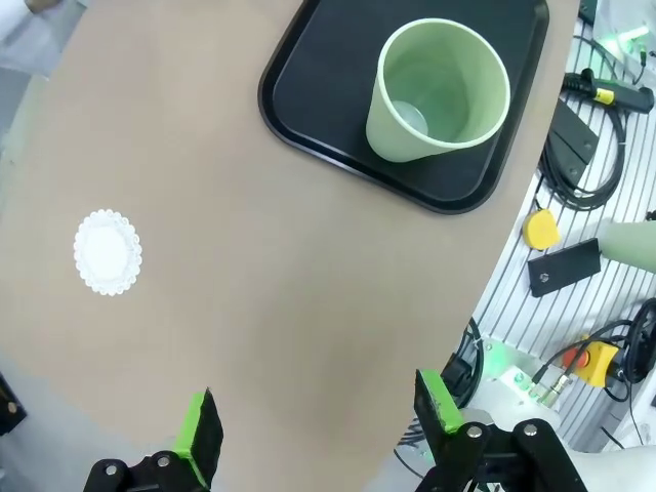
pixel (x=369, y=231) depth estimate: 37.4cm
the black tray @ (x=318, y=91) depth estimate: 35.1cm
pixel (x=126, y=262) depth estimate: 37.1cm
the table @ (x=288, y=288) depth estimate: 37.9cm
